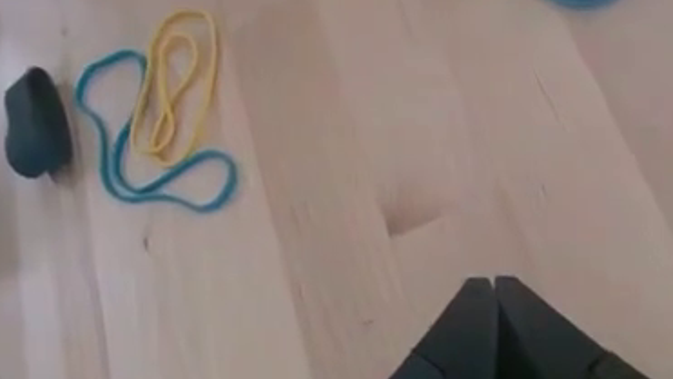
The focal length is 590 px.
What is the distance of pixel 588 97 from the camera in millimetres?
208

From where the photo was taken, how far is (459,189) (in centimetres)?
22.1

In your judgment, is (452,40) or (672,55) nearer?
(672,55)

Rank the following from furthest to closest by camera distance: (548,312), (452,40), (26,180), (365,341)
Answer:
(26,180) > (452,40) > (365,341) > (548,312)

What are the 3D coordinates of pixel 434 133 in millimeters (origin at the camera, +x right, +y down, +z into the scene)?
(40, -22, 233)

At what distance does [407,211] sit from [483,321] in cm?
14.7

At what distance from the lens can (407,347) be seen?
212mm

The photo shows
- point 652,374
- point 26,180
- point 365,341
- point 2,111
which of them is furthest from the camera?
point 2,111

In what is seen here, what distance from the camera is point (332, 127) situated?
0.256 m

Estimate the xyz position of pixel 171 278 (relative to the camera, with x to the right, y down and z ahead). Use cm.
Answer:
(-7.1, 3.9, 27.2)

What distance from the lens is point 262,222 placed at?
25.8cm

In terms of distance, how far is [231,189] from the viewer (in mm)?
271

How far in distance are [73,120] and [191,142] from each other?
0.081 m

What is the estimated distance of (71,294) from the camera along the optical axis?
0.971 feet

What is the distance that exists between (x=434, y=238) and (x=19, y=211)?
0.742 ft

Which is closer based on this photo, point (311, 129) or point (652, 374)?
point (652, 374)

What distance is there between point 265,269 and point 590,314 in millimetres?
131

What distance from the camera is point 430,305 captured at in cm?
21.3

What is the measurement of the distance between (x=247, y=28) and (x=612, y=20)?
0.550 feet

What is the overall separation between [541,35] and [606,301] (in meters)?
0.106

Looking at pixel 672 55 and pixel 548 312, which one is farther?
pixel 672 55

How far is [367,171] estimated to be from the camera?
24.2 cm

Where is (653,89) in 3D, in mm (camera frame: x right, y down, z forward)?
(114, -36, 198)
